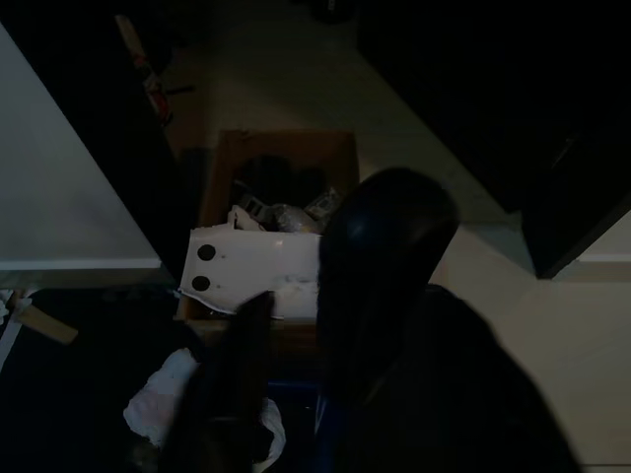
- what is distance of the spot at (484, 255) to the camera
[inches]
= 34.8
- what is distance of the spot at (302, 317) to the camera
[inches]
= 26.5
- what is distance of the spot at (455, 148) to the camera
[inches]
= 40.8
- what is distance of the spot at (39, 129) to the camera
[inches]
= 19.5
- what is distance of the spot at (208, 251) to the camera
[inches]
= 27.6
